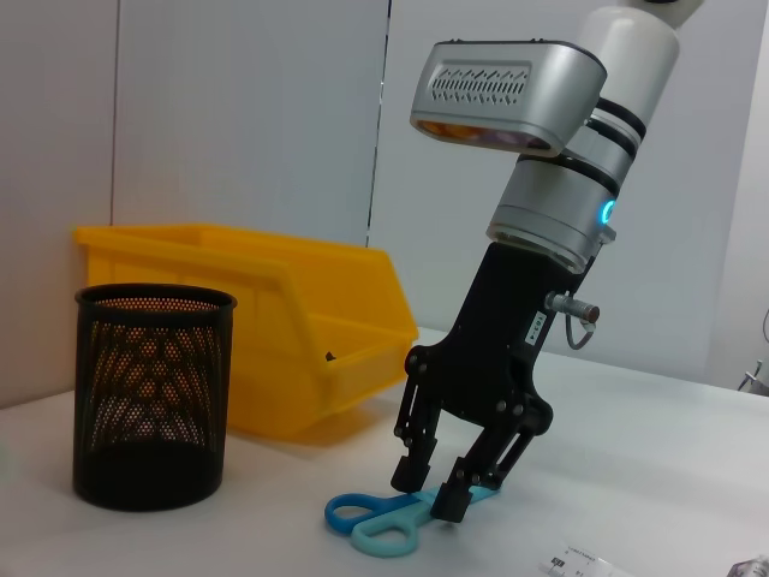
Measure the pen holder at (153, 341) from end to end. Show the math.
Physical size ≈ 12.8 cm
Edge pixels: (152, 509), (156, 285)
Size in the image = sqrt((156 - 152)^2 + (509 - 285)^2) = 224 px
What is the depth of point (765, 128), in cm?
178.6
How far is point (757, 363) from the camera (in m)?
1.932
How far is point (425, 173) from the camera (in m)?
0.881
